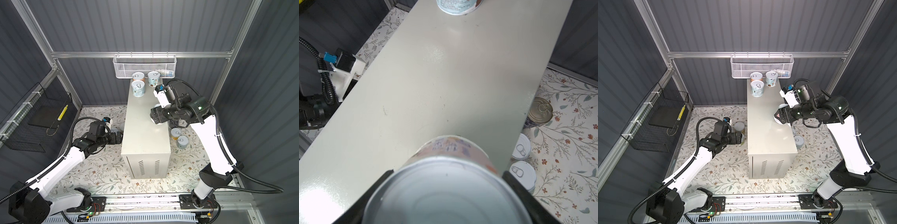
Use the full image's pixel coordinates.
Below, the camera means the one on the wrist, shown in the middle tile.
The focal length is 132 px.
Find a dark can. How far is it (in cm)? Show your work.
Pixel: (539, 110)
Edge pixels: (536, 126), (545, 100)
Size in the image = √((545 − 536)² + (126 − 100)²) = 28 px
True size ≈ 7.9 cm
Depth = focal length × true size ÷ size in the image = 132 × 7.9 ÷ 28 = 37.2 cm
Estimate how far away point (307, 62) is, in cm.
54.6
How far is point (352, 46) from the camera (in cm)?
67.5
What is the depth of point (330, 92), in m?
0.247
